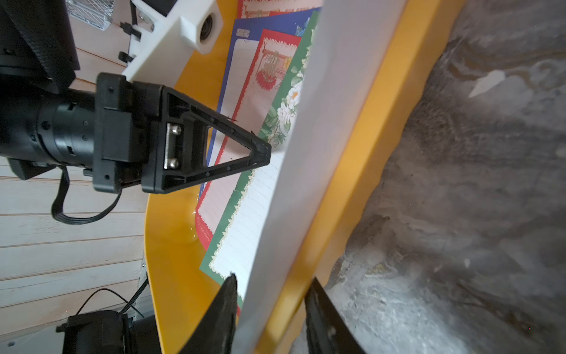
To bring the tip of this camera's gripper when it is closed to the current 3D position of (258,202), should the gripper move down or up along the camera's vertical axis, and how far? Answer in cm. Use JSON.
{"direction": "up", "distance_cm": 2.8}

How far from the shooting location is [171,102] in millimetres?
126

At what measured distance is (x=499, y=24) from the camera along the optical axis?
90 mm

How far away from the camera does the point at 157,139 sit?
124 mm

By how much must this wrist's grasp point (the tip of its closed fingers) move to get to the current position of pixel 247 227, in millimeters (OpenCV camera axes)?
(-23, -5, 85)

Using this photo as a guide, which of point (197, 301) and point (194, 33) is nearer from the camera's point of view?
point (194, 33)

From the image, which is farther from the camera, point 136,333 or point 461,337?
point 136,333

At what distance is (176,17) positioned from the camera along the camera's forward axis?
5.32 inches

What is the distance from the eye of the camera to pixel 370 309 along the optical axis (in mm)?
120

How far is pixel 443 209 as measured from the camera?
0.326ft

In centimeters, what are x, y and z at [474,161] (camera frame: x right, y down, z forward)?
(9.5, -0.5, 9.3)

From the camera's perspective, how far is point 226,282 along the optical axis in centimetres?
8.6

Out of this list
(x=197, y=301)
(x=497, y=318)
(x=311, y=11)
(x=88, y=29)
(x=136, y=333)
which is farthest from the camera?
(x=88, y=29)

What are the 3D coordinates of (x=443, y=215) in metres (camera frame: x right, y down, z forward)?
(0.086, 0.019, 0.099)

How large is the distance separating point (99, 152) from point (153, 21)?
0.304ft

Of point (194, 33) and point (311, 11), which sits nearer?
point (194, 33)

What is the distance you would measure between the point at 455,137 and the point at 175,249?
12.06 inches

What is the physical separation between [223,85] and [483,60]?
22.7cm

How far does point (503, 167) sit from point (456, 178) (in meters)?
0.016

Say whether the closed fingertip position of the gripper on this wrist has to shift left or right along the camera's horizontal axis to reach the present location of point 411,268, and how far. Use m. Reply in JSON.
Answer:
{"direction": "right", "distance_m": 0.075}

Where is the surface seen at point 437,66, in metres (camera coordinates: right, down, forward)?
(0.089, -0.053, 0.105)

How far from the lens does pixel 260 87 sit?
19.6cm

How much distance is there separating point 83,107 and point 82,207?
472 mm

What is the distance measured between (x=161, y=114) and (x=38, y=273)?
0.609 m

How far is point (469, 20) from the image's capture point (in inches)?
3.85

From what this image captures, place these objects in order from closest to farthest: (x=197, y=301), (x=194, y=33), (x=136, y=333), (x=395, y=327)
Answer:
(x=395, y=327), (x=194, y=33), (x=197, y=301), (x=136, y=333)

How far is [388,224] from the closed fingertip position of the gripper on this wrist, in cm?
7.5
